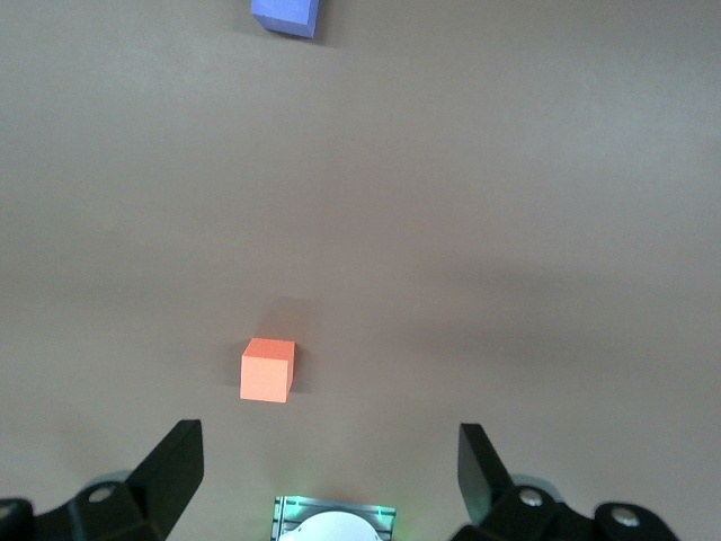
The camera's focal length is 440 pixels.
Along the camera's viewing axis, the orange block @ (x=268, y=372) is 55.9cm out.
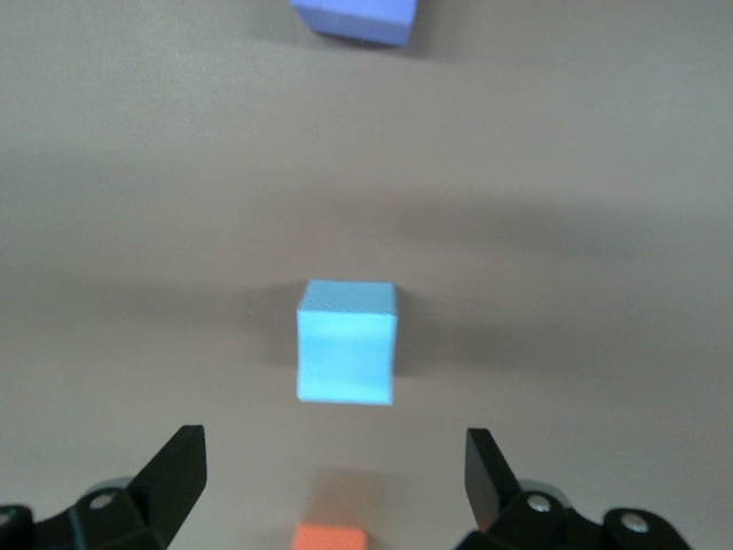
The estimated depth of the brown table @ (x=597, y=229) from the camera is 30.8cm.
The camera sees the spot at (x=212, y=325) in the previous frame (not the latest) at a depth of 60.6cm.
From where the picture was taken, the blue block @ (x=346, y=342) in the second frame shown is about 26.7cm away.
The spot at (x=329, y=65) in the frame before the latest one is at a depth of 51.9cm.
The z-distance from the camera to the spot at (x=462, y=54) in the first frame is 51.7cm.
